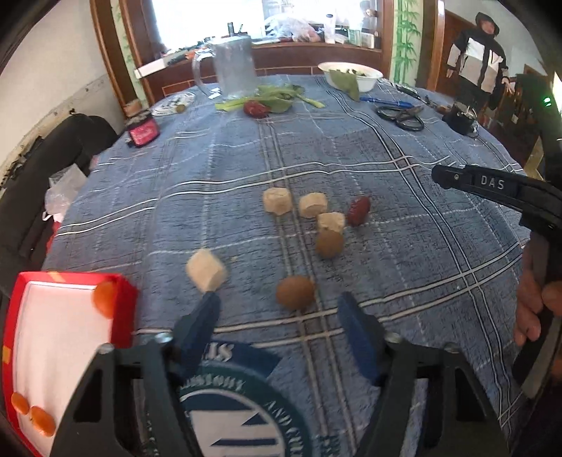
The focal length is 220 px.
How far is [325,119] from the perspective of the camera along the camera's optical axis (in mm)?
299

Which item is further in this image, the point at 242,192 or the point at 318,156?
the point at 318,156

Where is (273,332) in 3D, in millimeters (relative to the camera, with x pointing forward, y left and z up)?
(136, 4, -63)

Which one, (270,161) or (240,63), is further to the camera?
(240,63)

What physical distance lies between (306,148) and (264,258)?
0.506ft

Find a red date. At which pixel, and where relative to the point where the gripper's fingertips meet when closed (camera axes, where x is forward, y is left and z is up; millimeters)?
(358, 210), offset (47, -69, 58)

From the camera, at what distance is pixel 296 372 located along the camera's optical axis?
0.390 feet

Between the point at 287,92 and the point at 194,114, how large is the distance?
0.19 metres

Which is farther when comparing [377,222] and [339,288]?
[377,222]

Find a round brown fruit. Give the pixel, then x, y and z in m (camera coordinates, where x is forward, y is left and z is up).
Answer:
(295, 292), at (0.135, -0.010, -0.034)

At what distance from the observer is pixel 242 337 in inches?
5.30

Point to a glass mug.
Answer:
(234,67)

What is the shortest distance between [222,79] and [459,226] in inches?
17.37

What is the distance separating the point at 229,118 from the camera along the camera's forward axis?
32.3 cm

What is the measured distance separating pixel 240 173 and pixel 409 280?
198 millimetres

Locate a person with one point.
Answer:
(479, 63)

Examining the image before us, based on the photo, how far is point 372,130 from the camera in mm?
251

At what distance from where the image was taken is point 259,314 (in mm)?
143

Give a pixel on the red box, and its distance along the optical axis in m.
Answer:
[123, 292], 0.136 m

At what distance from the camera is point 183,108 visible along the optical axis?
387 millimetres

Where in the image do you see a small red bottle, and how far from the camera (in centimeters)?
[142, 132], 29.9 centimeters

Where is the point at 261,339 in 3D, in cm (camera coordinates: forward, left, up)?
(13.3, 1.1, -6.8)

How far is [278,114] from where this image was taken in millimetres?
318
